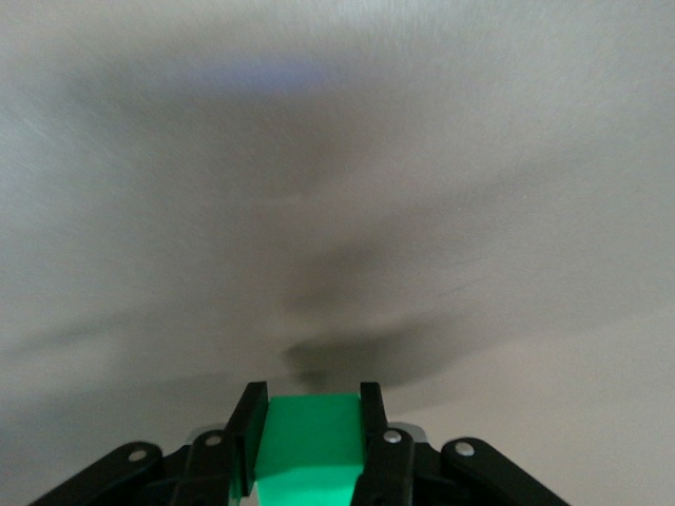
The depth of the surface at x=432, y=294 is 15.6 centimeters.
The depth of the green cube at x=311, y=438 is 12.5 centimeters.
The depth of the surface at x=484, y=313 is 16.2 centimeters.
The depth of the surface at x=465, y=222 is 14.3 centimeters.
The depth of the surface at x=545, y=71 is 12.2 centimeters.
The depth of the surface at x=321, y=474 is 11.7 centimeters.
